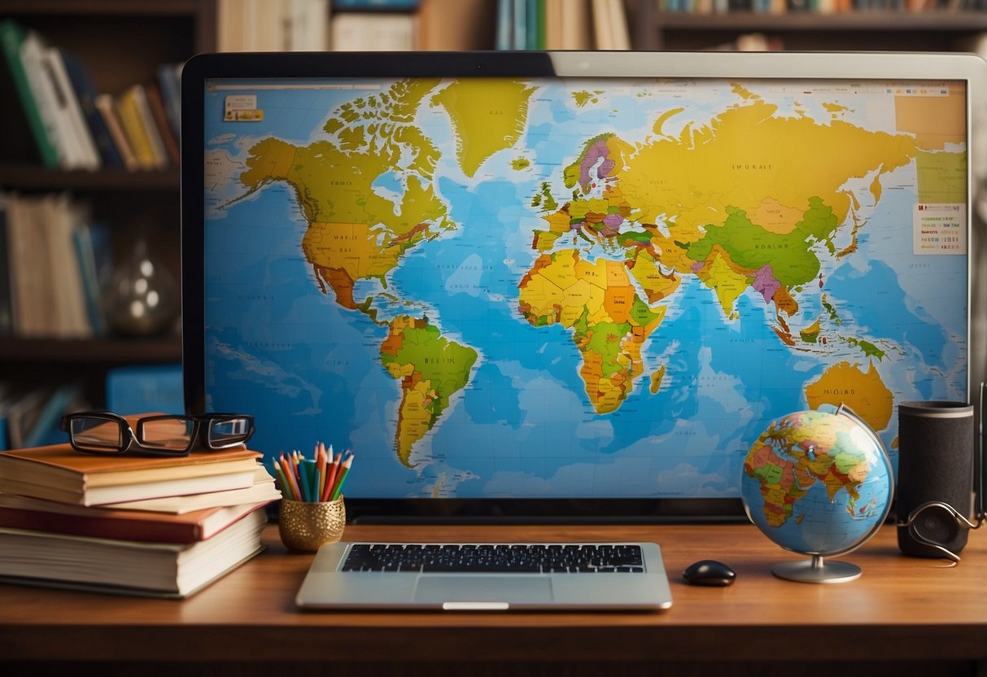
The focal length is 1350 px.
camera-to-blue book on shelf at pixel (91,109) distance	2.22m.
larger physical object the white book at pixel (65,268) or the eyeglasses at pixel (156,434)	The white book.
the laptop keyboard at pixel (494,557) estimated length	0.25m.
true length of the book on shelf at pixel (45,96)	0.23m.
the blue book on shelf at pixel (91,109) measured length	0.21m.
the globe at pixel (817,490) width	0.14m.
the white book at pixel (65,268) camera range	2.21m.
